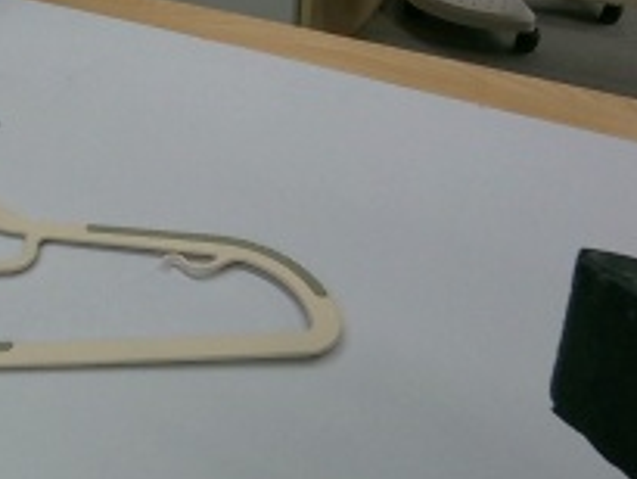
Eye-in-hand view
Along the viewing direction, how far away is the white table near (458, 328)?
29.2 cm.
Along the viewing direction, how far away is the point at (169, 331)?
27.4 cm.
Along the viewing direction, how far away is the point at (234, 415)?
24.7 cm.
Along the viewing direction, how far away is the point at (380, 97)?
43.7 cm.
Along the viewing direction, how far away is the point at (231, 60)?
46.6 cm.
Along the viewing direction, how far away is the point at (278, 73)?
45.6 cm.
